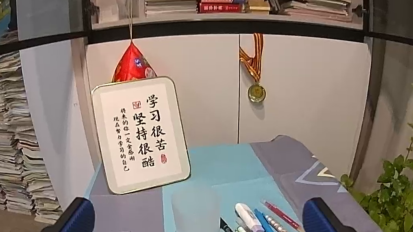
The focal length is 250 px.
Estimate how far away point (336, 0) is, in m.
0.796
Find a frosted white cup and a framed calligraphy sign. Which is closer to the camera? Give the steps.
Frosted white cup: at (195, 220), depth ≈ 33.3 cm
Framed calligraphy sign: at (141, 134), depth ≈ 53.3 cm
Depths: 33.3 < 53.3
Closer to the camera: frosted white cup
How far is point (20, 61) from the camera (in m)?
0.689
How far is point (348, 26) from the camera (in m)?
0.754
